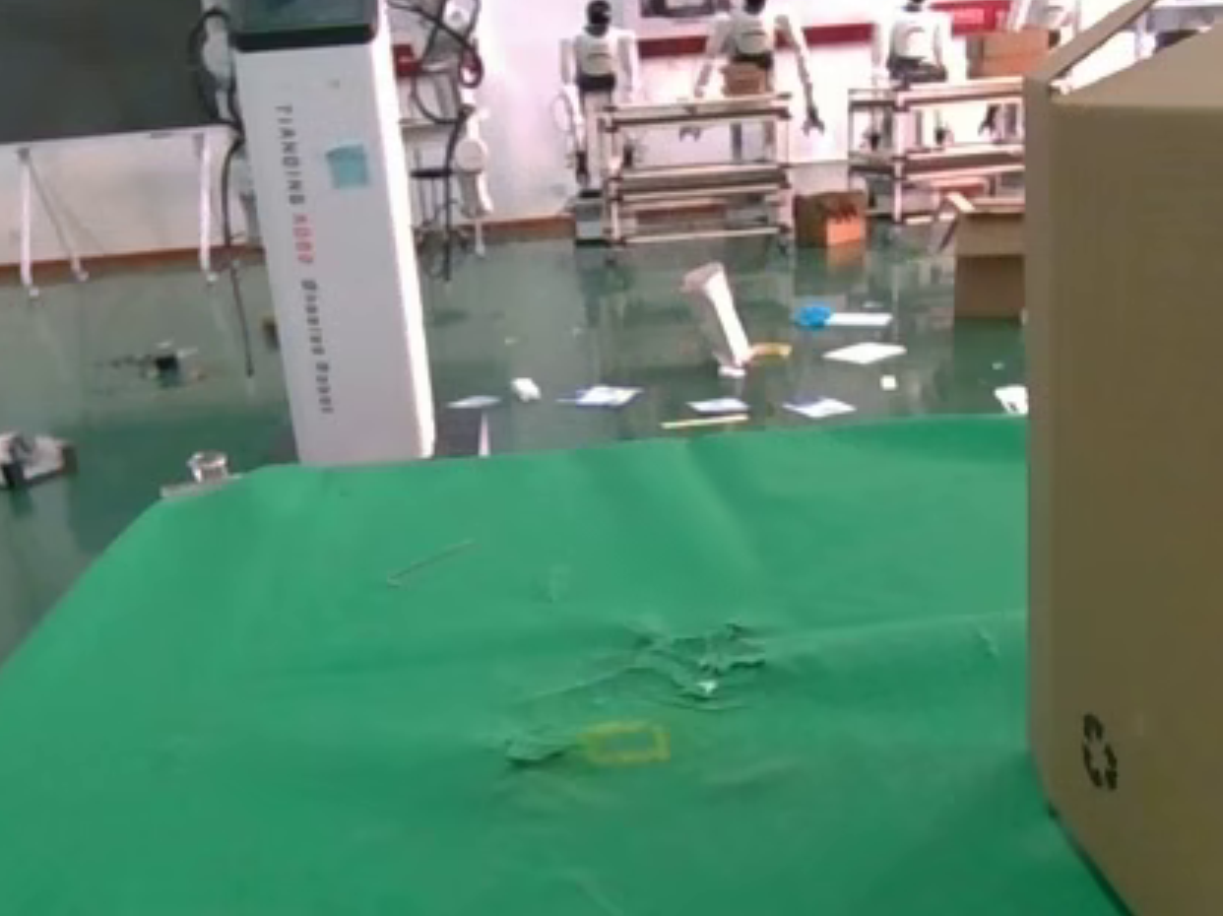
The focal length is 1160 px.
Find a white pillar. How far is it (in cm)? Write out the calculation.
Pixel: (332, 208)
Edges: (261, 229), (410, 208)
Size in pixels = sqrt((410 - 261)^2 + (229 - 208)^2) = 150 px
Physical size ≈ 34.5 cm
Depth = focal length * physical size / size in pixels = 1160 * 34.5 / 150 = 266.8 cm
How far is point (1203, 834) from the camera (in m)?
0.320
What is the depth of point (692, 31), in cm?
543.0
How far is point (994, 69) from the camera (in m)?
5.202
